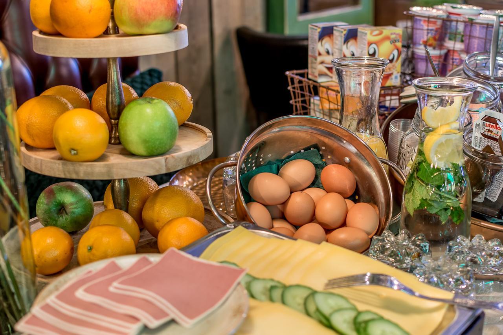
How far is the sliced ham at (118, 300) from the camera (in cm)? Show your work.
Opposite edges: (79, 298), (153, 261)
Real size ≈ 8.5 cm
Size in the image = √((153 - 79)² + (298 - 261)²) = 83 px
Focal length ≈ 520 px
Depth = focal length × real size / size in the image = 520 × 8.5 / 83 = 53.3 cm
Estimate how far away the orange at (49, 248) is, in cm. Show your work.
Opposite edges: (51, 226), (51, 274)
Real size ≈ 7.6 cm
Size in the image = 274 - 226 = 48 px
Depth = focal length × real size / size in the image = 520 × 7.6 / 48 = 82.3 cm
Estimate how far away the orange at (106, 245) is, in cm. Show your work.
Opposite edges: (76, 255), (134, 242)
Real size ≈ 9.1 cm
Size in the image = √((134 - 76)² + (255 - 242)²) = 59 px
Depth = focal length × real size / size in the image = 520 × 9.1 / 59 = 80.2 cm
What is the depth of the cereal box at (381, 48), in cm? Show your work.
Opposite edges: (382, 26), (382, 86)
Real size ≈ 16.0 cm
Size in the image = 86 - 26 = 60 px
Depth = focal length × real size / size in the image = 520 × 16.0 / 60 = 138.7 cm
